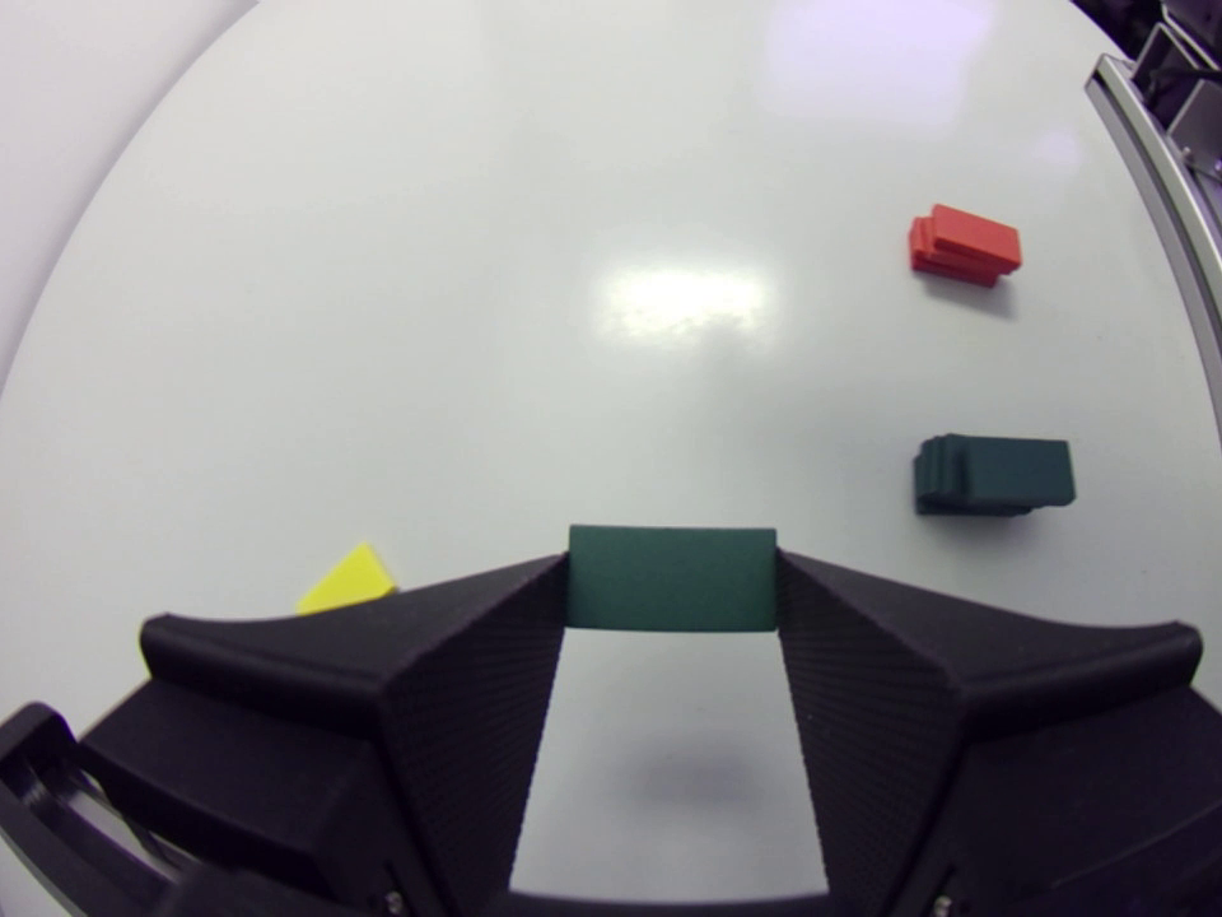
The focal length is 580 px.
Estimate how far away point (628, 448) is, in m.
0.20
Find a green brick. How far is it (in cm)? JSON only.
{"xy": [672, 580], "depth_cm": 14.5}
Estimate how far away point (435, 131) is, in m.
0.28
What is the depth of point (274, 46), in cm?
36.2
